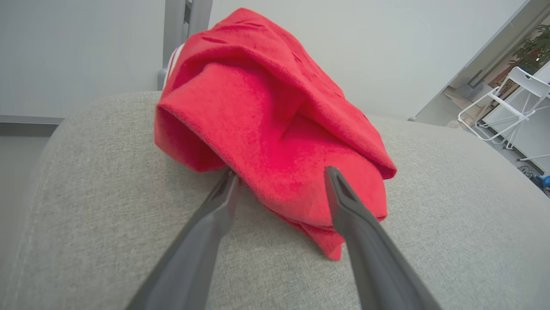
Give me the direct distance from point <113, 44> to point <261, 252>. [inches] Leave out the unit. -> 20.0
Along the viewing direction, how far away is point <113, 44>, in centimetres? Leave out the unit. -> 39.8
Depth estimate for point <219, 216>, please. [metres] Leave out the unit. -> 0.083
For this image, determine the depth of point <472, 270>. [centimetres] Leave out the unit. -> 18.7
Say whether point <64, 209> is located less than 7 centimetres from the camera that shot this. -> No.
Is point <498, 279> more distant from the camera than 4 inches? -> Yes.
